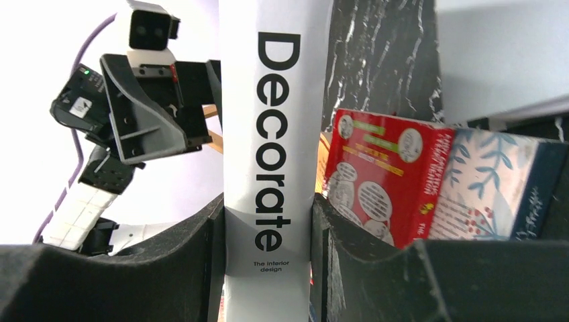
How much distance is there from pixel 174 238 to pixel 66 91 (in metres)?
0.318

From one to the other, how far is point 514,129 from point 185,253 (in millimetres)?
191

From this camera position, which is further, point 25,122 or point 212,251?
point 25,122

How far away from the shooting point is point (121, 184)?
40.8 cm

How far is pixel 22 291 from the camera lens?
0.034 meters

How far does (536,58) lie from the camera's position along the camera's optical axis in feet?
0.421

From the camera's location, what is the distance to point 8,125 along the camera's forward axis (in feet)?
2.250

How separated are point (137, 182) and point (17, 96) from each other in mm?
330

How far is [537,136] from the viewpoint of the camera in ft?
0.516

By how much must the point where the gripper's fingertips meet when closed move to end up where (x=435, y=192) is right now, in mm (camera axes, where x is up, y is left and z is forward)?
(-1, -105, 38)

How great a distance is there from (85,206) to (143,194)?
40.8cm

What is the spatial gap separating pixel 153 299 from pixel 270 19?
0.292 ft

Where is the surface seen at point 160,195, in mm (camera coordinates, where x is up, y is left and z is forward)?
(-92, 366, 848)

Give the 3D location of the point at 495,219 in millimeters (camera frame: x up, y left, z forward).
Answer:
(-30, -113, 155)

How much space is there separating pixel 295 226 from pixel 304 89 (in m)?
0.055

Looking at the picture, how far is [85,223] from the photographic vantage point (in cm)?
46.4

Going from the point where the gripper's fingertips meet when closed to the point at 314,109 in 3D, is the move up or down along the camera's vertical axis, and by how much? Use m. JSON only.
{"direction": "up", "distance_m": 0.038}

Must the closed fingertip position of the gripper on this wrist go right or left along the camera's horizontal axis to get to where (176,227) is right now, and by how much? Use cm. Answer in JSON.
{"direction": "left", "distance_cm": 2.8}

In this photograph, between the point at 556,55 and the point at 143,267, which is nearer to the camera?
the point at 143,267

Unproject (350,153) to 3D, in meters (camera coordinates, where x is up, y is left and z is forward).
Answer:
(0.010, -0.061, 0.273)

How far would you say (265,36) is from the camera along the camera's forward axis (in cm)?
9.9

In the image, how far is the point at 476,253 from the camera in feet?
0.107

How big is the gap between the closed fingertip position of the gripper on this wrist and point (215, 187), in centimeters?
75.8

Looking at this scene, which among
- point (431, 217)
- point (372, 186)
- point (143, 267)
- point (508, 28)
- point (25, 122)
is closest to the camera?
point (143, 267)

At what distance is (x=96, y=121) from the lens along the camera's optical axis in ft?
1.092

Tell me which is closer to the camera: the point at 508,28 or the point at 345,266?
the point at 345,266

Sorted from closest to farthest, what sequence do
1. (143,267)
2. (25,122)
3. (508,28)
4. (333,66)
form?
(143,267)
(508,28)
(333,66)
(25,122)
